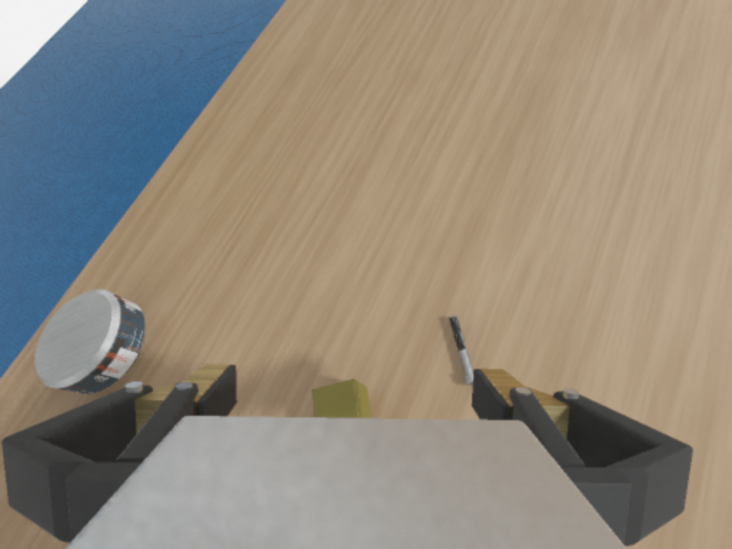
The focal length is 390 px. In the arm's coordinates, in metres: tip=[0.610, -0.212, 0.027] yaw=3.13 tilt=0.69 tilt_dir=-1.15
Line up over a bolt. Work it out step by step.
Bolt: at (462, 350)
Going straight down, the gripper lands at: (413, 420)
Offset right in the picture ≈ 0.035 m
Offset up in the picture ≈ 0.040 m
Picture right, in the arm's axes = (cos(yaw), sin(yaw)) = (cos(3.13), sin(3.13)) = (-1.000, 0.012)
Picture up, in the arm's axes = (-sin(yaw), cos(yaw)) = (-0.012, -1.000)
Move = offset right × picture right + offset up × picture up = 0.035 × (-1.000, 0.012) + 0.040 × (-0.012, -1.000) = (-0.035, -0.040) m
Target = tip + move = (0.610, -0.212) + (-0.035, -0.040) = (0.575, -0.252) m
Distance to move = √((-0.035)² + (-0.040)²) = 0.053 m
Lined up already (within 0.02 m)? 0.053 ≥ 0.02, so no
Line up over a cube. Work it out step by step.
Cube: at (342, 401)
Going straight down, the gripper lands at: (413, 420)
Offset right in the picture ≈ -0.037 m
Offset up in the picture ≈ 0.010 m
Picture right, in the arm's axes = (cos(yaw), sin(yaw)) = (cos(3.13), sin(3.13)) = (-1.000, 0.012)
Picture up, in the arm's axes = (-sin(yaw), cos(yaw)) = (-0.012, -1.000)
Move = offset right × picture right + offset up × picture up = -0.037 × (-1.000, 0.012) + 0.010 × (-0.012, -1.000) = (0.037, -0.010) m
Target = tip + move = (0.610, -0.212) + (0.037, -0.010) = (0.647, -0.222) m
Distance to move = √(0.037² + (-0.010)²) = 0.038 m
Lined up already (within 0.02 m)? 0.038 ≥ 0.02, so no
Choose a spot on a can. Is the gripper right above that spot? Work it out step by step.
Can: at (90, 342)
Going straight down, the gripper lands at: (413, 420)
Offset right in the picture ≈ -0.251 m
Offset up in the picture ≈ 0.062 m
Picture right, in the arm's axes = (cos(yaw), sin(yaw)) = (cos(3.13), sin(3.13)) = (-1.000, 0.012)
Picture up, in the arm's axes = (-sin(yaw), cos(yaw)) = (-0.012, -1.000)
Move = offset right × picture right + offset up × picture up = -0.251 × (-1.000, 0.012) + 0.062 × (-0.012, -1.000) = (0.250, -0.065) m
Target = tip + move = (0.610, -0.212) + (0.250, -0.065) = (0.860, -0.277) m
Distance to move = √(0.250² + (-0.065)²) = 0.258 m
Lined up (within 0.02 m)? 0.258 ≥ 0.02, so no
